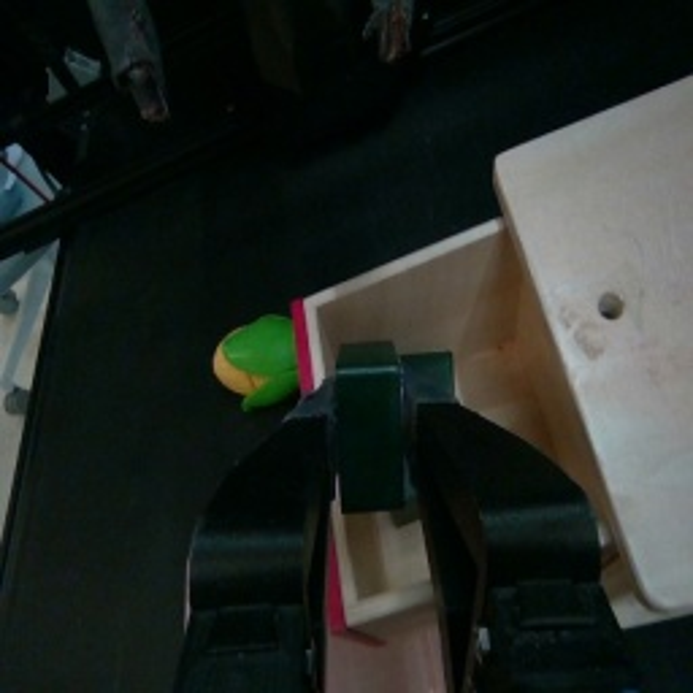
**Question:** Report the point-to-point distance between the spot at pixel [96, 385] and the open drawer at [494, 374].
**Answer:** About 32.7 centimetres.

**Question:** What distance is the spot at pixel [33, 439] from the camera at?
**Answer:** 36.9 centimetres from the camera.

